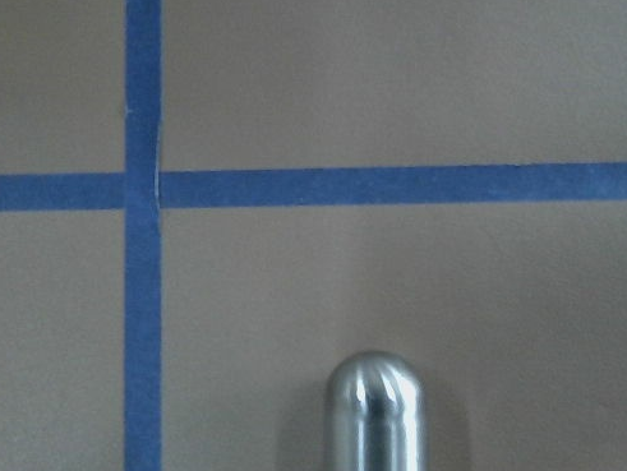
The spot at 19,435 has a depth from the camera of 16 cm.
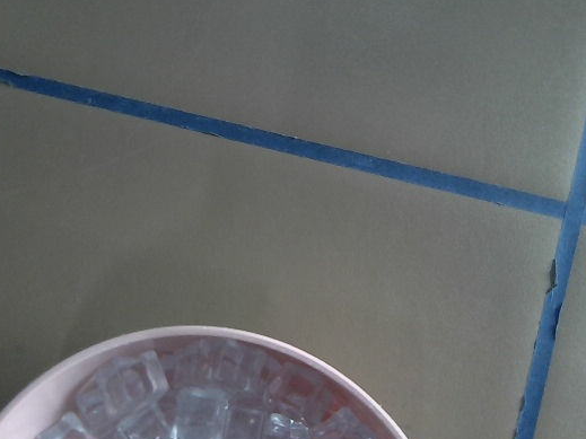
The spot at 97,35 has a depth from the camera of 32 cm.
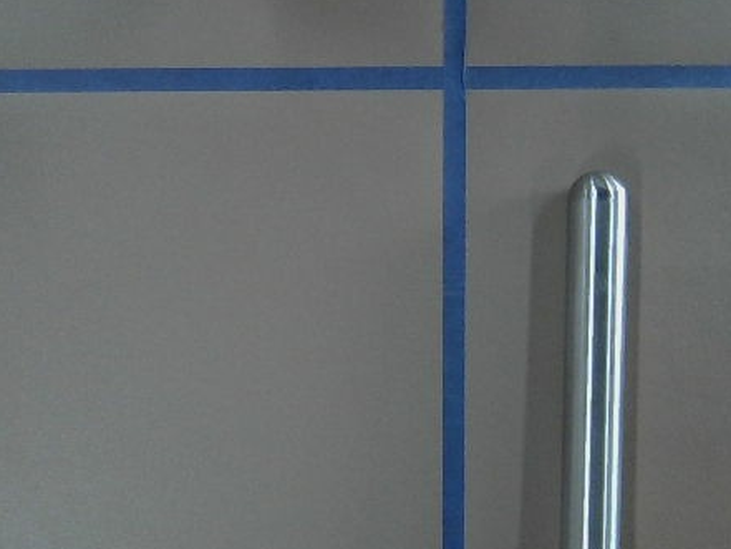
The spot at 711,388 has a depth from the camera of 35 cm.
